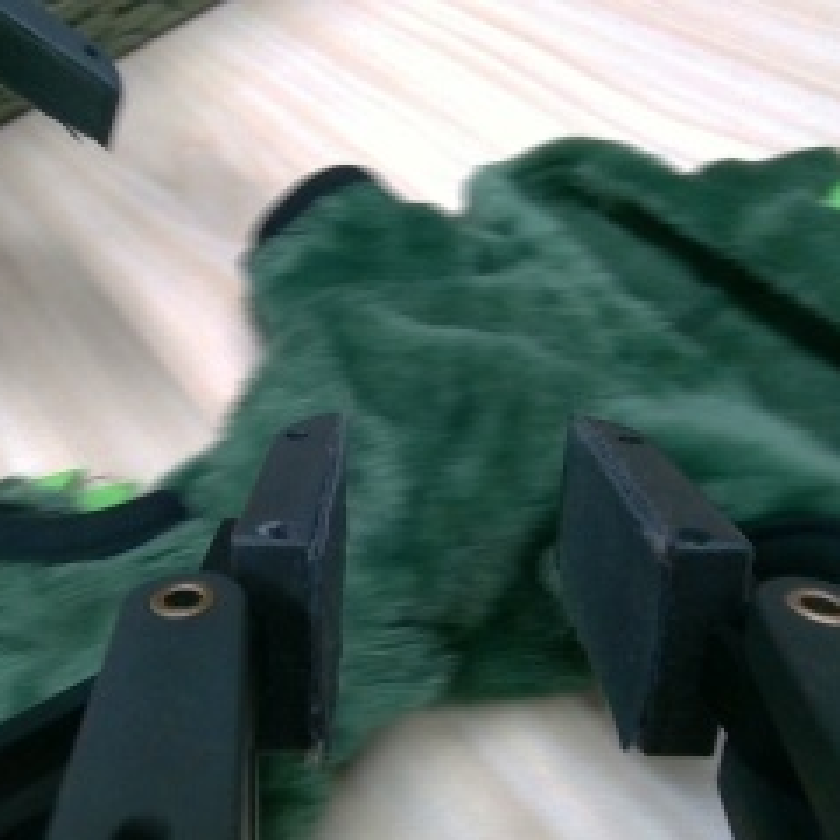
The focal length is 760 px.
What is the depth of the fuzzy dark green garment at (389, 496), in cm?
18.6
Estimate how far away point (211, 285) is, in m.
0.24
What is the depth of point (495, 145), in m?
0.25
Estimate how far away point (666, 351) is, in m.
0.16
